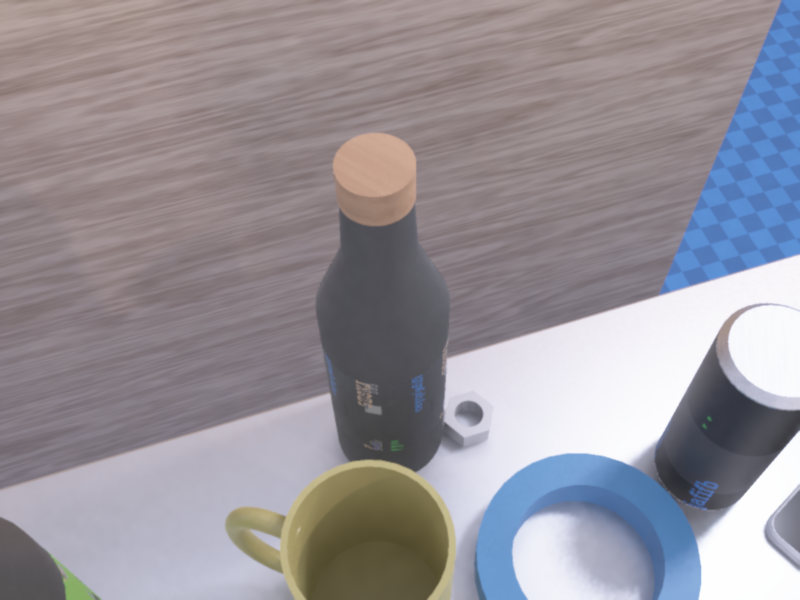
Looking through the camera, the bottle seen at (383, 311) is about 38 centimeters away.
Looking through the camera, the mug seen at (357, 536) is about 48 centimeters away.
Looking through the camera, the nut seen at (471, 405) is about 53 centimeters away.
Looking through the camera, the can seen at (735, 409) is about 40 centimeters away.
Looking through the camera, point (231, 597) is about 48 centimeters away.
